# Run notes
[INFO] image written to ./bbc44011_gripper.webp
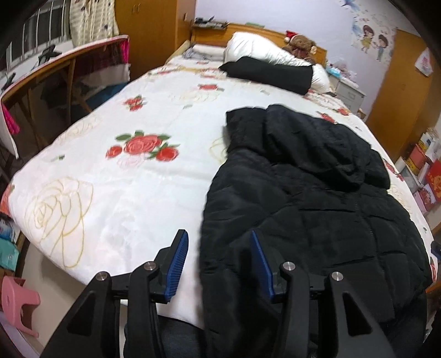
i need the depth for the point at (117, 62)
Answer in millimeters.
650 mm.
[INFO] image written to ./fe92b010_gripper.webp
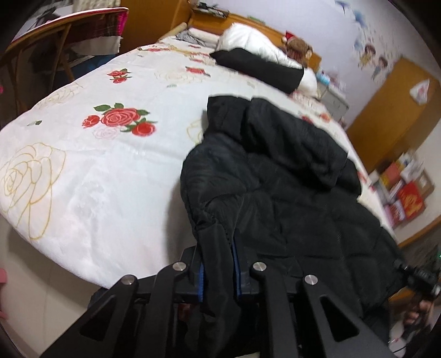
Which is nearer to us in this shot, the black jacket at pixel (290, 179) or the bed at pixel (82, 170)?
The bed.
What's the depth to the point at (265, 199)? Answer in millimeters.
217 mm.
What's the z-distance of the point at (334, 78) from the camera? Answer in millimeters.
1279 mm.
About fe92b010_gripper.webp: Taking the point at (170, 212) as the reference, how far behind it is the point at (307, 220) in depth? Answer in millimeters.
44 mm.
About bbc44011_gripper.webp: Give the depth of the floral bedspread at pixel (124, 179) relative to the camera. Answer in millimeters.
260 mm.
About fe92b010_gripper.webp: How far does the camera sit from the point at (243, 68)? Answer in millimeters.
782 mm.
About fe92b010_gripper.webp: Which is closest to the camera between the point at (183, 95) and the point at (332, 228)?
The point at (332, 228).
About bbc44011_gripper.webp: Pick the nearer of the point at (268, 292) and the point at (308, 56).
The point at (268, 292).
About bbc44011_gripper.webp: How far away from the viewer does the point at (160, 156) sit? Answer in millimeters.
328 mm.
